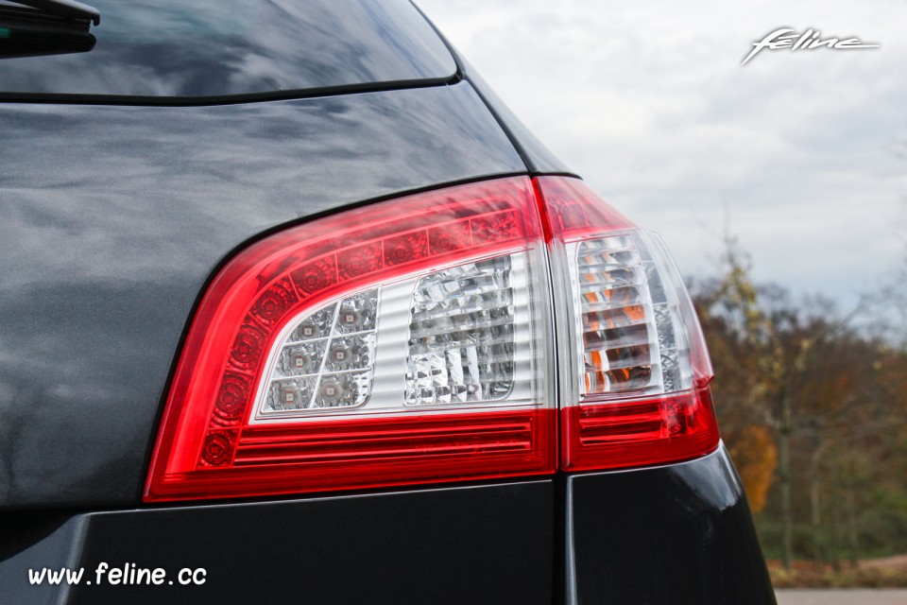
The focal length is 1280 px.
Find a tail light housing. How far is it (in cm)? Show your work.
Pixel: (437, 352)
Opposite edges: (168, 394), (693, 314)
Span in pixels = √((693 − 168)² + (394 − 314)²) = 531 px
Real span ≈ 44.9 cm
Depth = focal length × real span / span in pixels = 1280 × 44.9 / 531 = 108.2 cm
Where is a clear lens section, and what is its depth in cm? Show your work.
Pixel: (415, 346)
Opposite edges: (262, 383), (542, 315)
Span in pixels = √((542 − 262)² + (383 − 315)²) = 288 px
Real span ≈ 24.3 cm
Depth = focal length × real span / span in pixels = 1280 × 24.3 / 288 = 108.0 cm
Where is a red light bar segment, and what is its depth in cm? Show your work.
Pixel: (382, 454)
Opposite edges: (166, 485), (555, 437)
Span in pixels = √((555 − 166)² + (485 − 437)²) = 392 px
Real span ≈ 32.2 cm
Depth = focal length × real span / span in pixels = 1280 × 32.2 / 392 = 105.1 cm
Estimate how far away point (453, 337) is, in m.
1.083
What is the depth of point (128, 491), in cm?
101.2
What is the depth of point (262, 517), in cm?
101.6
